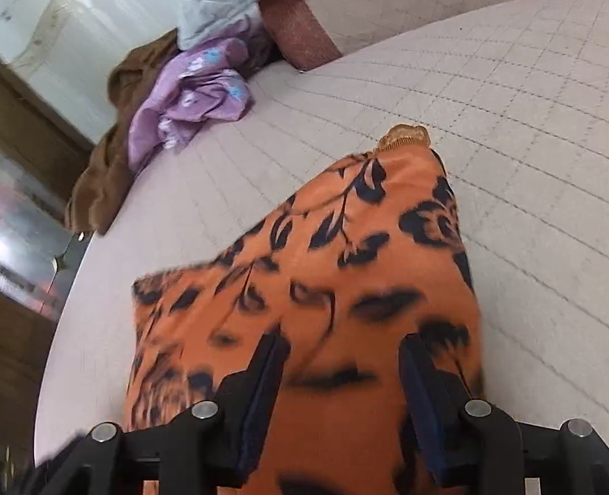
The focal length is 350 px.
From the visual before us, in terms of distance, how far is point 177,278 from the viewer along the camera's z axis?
25.0cm

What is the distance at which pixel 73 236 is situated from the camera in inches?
38.30

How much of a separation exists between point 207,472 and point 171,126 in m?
0.56

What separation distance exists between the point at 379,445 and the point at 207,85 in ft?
1.75

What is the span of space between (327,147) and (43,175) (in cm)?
106.1

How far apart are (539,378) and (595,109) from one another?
7.80 inches

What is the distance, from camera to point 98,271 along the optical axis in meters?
0.54

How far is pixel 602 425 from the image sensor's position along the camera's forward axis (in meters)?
0.10

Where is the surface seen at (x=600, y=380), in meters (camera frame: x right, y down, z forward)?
(0.133, 0.062, 0.108)

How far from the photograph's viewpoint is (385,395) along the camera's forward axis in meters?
0.12

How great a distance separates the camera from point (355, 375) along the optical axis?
5.12 inches

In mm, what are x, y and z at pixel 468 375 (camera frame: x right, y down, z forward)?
(64, 51, 121)

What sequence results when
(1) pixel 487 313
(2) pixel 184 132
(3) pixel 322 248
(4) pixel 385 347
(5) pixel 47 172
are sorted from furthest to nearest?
(5) pixel 47 172 → (2) pixel 184 132 → (3) pixel 322 248 → (1) pixel 487 313 → (4) pixel 385 347

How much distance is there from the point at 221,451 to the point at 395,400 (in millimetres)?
73

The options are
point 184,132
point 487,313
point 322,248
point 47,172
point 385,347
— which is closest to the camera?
point 385,347

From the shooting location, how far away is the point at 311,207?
0.677 feet

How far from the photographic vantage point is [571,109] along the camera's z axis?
188mm

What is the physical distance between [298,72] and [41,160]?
0.94 metres

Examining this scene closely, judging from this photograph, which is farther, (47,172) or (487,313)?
(47,172)

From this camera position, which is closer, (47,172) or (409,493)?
(409,493)

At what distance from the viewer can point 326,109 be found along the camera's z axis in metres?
0.38

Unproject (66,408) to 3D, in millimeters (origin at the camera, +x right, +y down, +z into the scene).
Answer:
(-349, 227, 379)

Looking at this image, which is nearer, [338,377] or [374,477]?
[374,477]
